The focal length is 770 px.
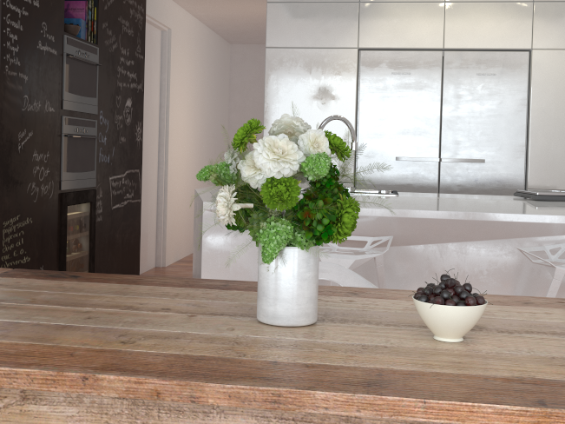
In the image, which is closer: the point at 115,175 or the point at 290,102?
the point at 290,102

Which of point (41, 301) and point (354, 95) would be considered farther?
point (354, 95)

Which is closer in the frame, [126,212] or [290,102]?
[290,102]

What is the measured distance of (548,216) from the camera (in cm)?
324

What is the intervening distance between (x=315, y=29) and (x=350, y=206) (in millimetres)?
3789

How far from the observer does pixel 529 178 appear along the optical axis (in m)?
5.10

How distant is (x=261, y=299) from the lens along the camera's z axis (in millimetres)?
1635

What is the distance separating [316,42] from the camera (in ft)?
17.1

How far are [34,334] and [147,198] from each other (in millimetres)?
5503

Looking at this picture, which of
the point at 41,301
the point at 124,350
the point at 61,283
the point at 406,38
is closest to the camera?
the point at 124,350

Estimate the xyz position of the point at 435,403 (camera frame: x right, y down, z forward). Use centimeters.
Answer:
(23, 28, 117)

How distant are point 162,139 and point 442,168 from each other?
2994mm

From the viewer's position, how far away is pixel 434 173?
5180mm

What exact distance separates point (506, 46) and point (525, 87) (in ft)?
0.97

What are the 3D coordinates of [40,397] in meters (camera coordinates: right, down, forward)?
(-0.41, 0.31, 1.30)

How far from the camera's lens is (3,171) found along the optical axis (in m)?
4.01

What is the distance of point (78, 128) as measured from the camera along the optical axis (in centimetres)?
497

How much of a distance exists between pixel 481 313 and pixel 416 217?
5.94 feet

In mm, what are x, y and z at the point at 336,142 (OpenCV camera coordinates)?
(114, -146, 1627)

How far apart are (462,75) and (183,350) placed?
412 cm

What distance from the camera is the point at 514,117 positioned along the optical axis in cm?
509

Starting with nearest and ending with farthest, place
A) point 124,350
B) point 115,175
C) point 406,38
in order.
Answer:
point 124,350, point 406,38, point 115,175

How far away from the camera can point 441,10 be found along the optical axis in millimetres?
5085
